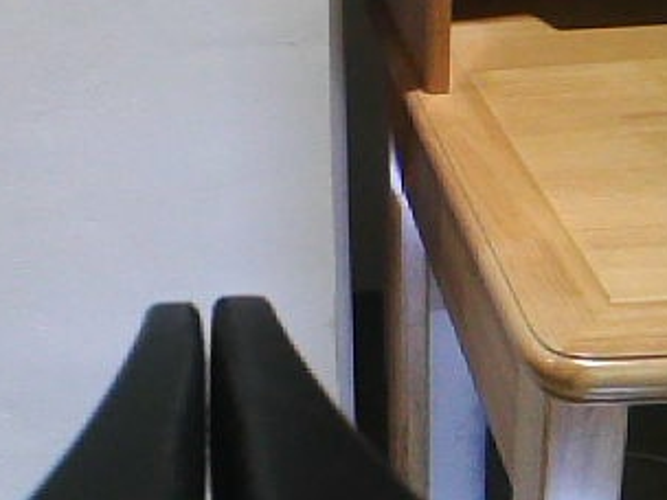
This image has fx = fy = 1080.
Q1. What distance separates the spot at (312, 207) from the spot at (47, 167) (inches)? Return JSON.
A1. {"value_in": 7.6}

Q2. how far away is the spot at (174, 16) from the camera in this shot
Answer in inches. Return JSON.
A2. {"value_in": 28.1}

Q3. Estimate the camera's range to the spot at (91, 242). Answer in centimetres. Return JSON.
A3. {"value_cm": 79.4}

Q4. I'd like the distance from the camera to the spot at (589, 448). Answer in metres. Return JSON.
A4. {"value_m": 0.527}

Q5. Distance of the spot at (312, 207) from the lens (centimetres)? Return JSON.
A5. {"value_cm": 79.1}

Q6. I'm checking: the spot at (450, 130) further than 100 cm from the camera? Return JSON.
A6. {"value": false}

